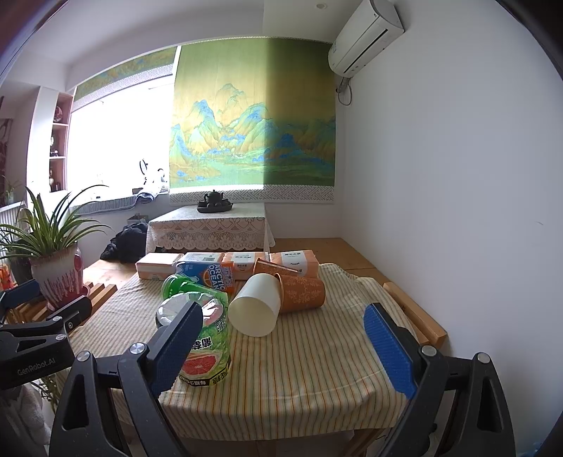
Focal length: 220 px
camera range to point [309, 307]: 37 cm
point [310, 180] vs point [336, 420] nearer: point [336, 420]
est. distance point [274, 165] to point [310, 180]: 34 cm
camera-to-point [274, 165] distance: 173 cm
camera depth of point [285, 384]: 23 cm
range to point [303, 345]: 30 cm
